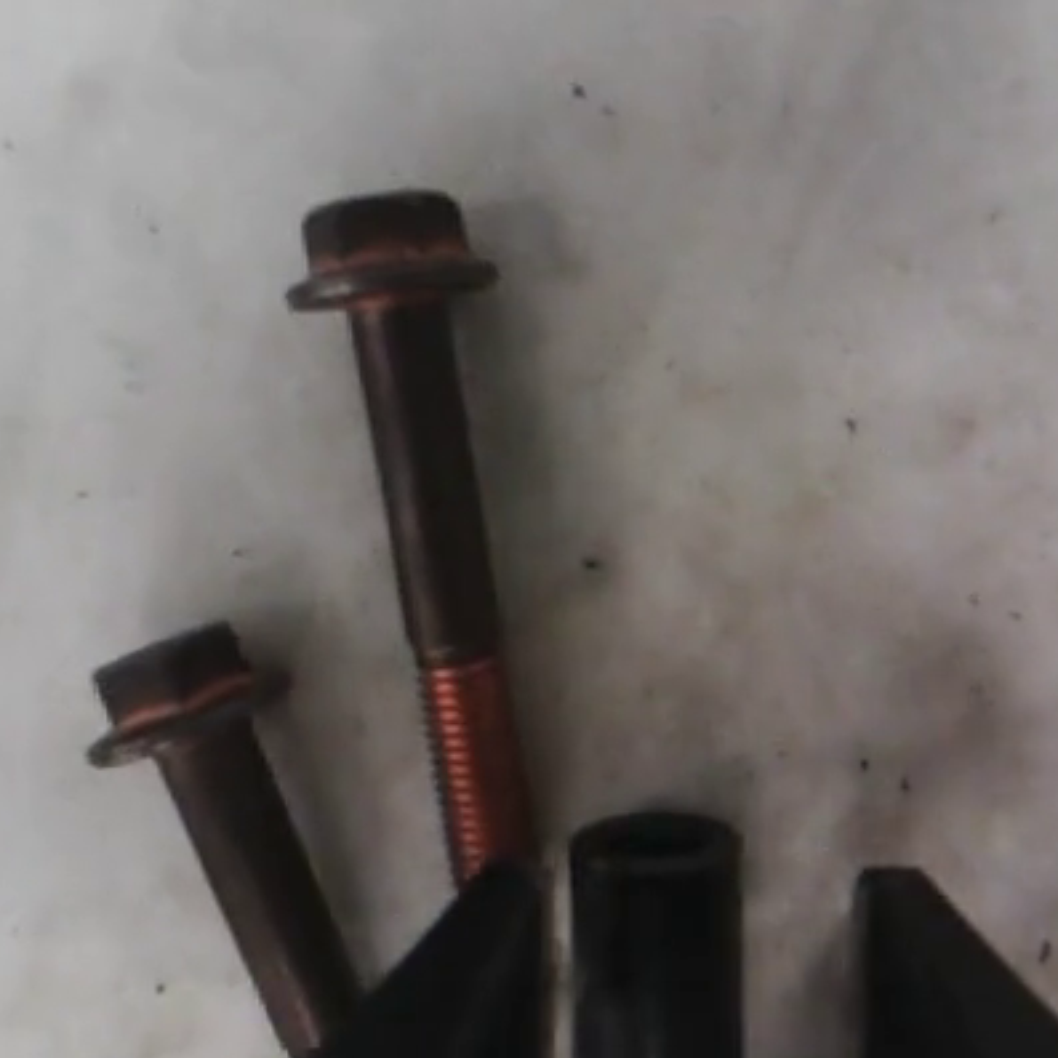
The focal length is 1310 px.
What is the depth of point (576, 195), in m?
0.135
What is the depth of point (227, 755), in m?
0.132
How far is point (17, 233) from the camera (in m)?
0.140
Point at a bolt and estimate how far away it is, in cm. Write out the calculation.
Pixel: (182, 694)
Edges: (141, 650), (345, 953)
Size in the image = sqrt((345 - 141)^2 + (953 - 650)^2) = 365 px
Actual size: about 3.8 cm
Depth = focal length * actual size / size in the image = 1310 * 3.8 / 365 = 13.6 cm
